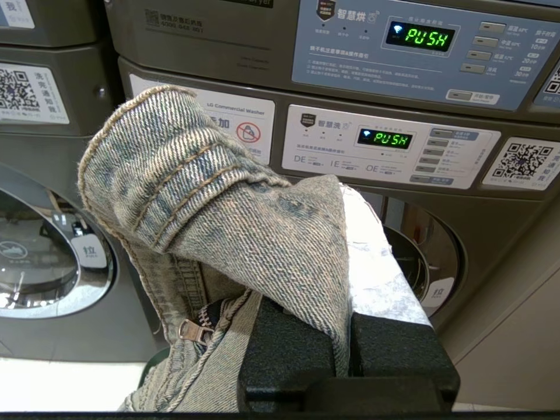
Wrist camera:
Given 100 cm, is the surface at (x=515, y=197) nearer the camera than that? Yes
